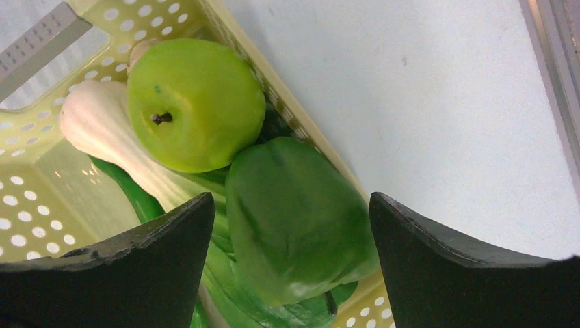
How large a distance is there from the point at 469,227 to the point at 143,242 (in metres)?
0.27

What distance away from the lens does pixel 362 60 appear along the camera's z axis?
244 millimetres

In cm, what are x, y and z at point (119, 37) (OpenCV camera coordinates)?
(-10.9, -8.1, 18.3)

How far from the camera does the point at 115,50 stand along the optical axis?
0.19 m

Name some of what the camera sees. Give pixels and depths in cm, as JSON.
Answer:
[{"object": "bok choy", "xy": [110, 133], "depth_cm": 18.3}, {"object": "green apple", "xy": [194, 102], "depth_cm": 14.5}, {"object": "pale yellow perforated basket", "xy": [42, 198], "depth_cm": 21.9}, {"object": "green pepper", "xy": [294, 233], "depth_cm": 13.6}]

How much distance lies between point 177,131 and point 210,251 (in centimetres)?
7.7

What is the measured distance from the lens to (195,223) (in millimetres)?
122

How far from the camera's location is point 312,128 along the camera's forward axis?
165mm

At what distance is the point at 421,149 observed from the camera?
0.824ft

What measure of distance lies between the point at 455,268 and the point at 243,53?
151 millimetres

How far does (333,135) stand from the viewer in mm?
248

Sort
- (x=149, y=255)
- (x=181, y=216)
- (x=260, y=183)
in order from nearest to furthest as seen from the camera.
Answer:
1. (x=149, y=255)
2. (x=181, y=216)
3. (x=260, y=183)

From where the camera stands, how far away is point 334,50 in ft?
0.80

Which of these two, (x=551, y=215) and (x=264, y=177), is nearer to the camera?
(x=264, y=177)

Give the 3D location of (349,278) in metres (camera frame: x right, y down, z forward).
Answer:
(0.028, 0.055, 0.142)

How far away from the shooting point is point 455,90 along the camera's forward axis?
0.812 ft

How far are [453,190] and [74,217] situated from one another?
12.49 inches

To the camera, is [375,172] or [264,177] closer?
[264,177]
